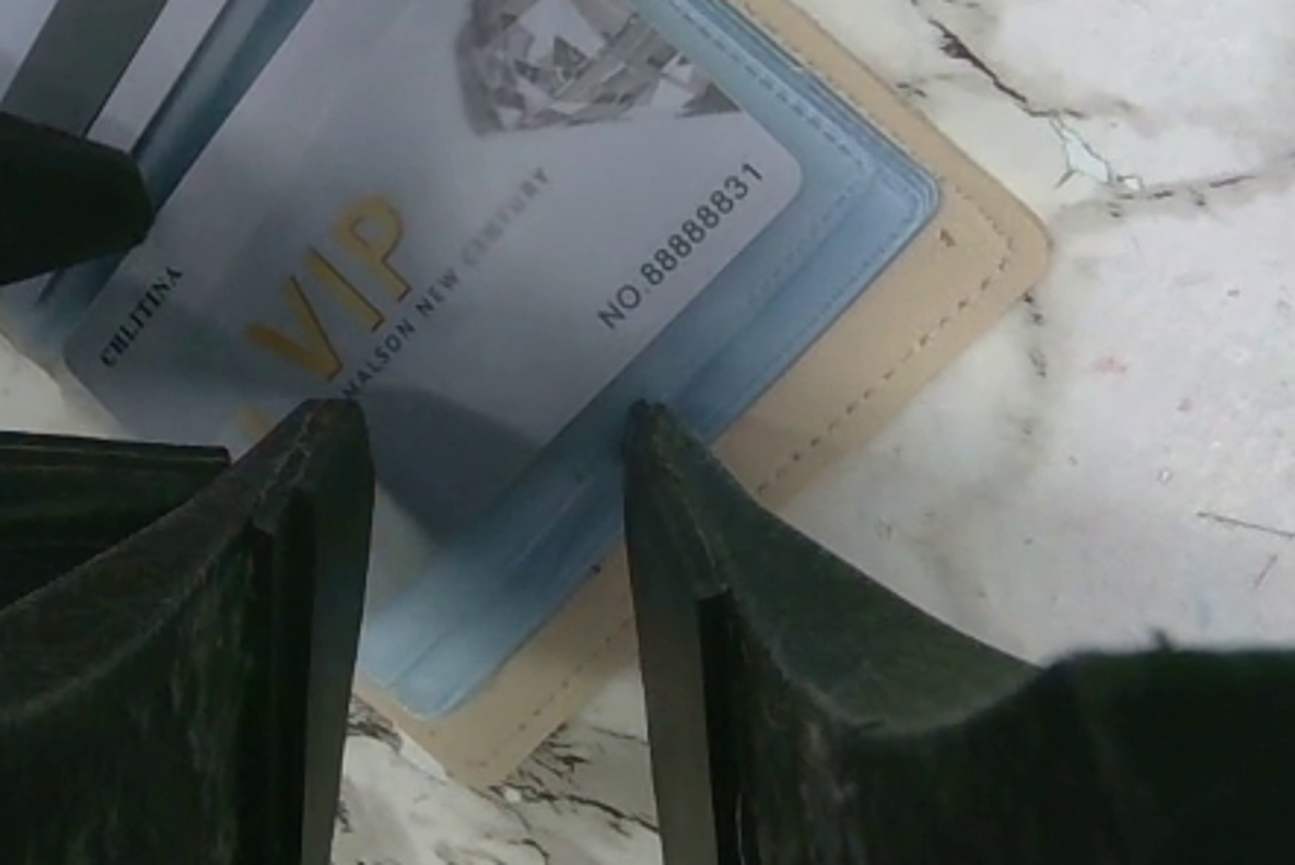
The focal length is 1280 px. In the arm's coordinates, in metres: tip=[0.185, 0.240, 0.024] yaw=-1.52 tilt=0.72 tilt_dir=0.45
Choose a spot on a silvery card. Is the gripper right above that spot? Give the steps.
Silvery card: at (481, 180)
Where the gripper would land: (510, 413)
Offset right in the image ≈ -0.003 m
Offset up in the image ≈ 0.028 m
Image right, in the arm's axes = (cos(yaw), sin(yaw)) = (cos(-1.52), sin(-1.52)) = (0.051, -0.999)
Image up, in the arm's axes = (-sin(yaw), cos(yaw)) = (0.999, 0.051)
Move = offset right × image right + offset up × image up = -0.003 × (0.051, -0.999) + 0.028 × (0.999, 0.051) = (0.028, 0.004) m
New position = tip + move = (0.185, 0.240) + (0.028, 0.004) = (0.213, 0.244) m
Distance to move = √(0.028² + 0.004²) = 0.028 m
Lined up (within 0.02 m)? 0.028 ≥ 0.02, so no
